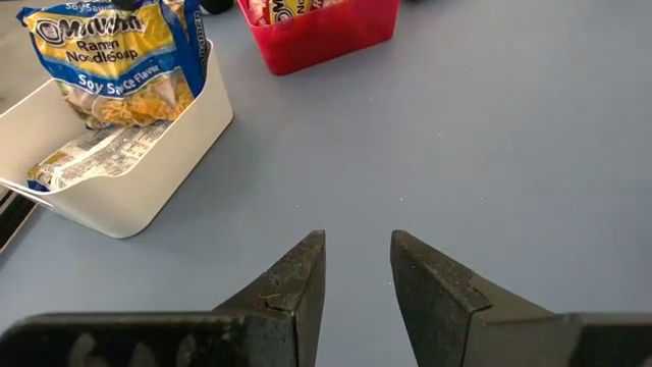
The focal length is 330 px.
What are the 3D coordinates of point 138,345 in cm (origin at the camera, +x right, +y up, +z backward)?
(-2.1, -1.7, -3.6)

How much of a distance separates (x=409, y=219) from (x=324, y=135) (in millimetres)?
124

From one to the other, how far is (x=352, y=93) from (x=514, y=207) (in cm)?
20.0

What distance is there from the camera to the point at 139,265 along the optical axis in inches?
10.64

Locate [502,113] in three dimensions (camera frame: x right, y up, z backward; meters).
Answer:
(0.168, 0.070, -0.316)

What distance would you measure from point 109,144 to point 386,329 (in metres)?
0.30

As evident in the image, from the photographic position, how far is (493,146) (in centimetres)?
29.5

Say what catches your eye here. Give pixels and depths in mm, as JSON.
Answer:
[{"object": "white bin", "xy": [153, 167], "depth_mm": 276}, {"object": "blue packet", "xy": [116, 56], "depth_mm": 265}]

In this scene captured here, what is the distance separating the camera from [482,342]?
0.178 feet

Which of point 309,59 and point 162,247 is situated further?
point 309,59

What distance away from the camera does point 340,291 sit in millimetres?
236

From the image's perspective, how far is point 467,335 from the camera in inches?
2.32

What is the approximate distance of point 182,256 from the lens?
270 mm

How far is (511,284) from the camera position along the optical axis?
8.77 inches

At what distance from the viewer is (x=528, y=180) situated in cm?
26.8

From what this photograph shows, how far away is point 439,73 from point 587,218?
20.4 centimetres

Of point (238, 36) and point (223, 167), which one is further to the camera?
point (238, 36)
